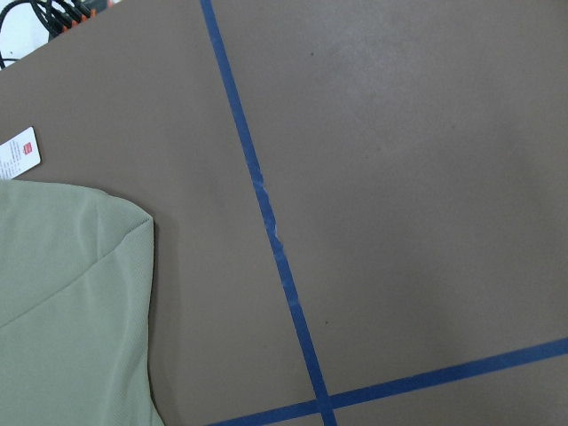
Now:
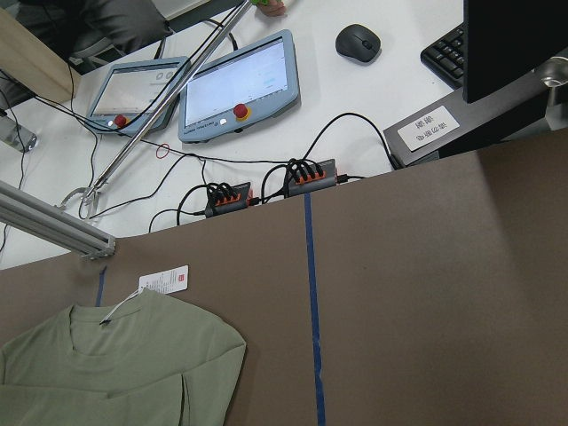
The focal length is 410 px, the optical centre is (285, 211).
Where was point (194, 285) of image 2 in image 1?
[51, 153]
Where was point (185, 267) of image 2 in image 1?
[29, 131]
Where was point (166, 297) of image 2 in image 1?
[13, 184]
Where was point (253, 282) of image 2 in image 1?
[141, 125]
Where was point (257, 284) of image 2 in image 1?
[148, 126]
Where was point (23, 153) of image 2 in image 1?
out of view
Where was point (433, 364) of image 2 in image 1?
[446, 172]
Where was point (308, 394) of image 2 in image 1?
[264, 264]
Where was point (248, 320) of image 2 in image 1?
[148, 183]
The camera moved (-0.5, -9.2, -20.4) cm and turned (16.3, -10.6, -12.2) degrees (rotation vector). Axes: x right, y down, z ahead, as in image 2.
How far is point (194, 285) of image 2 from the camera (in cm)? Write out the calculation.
Match in image 1: (51, 153)
Lens distortion: small
Corrected for the turn = (51, 153) rotated by (-16.3, 10.6, 12.2) degrees = (149, 233)
Shift in y = 233 − 285 = -52 px
Pixels from centre = 233 − 211 = 22 px
Depth = (focal length × move down − pixels from centre × move ahead) / shift = (410 × (-9.2) − 22 × (-20.4)) / (-52) = (-3772 − (-448.8)) / (-52) = -3323.2 / (-52) = 63.9 cm
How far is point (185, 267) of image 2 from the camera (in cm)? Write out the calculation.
Match in image 1: (29, 131)
Lens distortion: small
Corrected for the turn = (29, 131) rotated by (-16.3, 10.6, 12.2) degrees = (138, 211)
Shift in y = 211 − 267 = -56 px
Pixels from centre = 211 − 211 = 0 px
Depth = (focal length × move down − pixels from centre × move ahead) / shift = (410 × (-9.2) − 0 × (-20.4)) / (-56) = (-3772 − 0) / (-56) = -3772 / (-56) = 67.4 cm
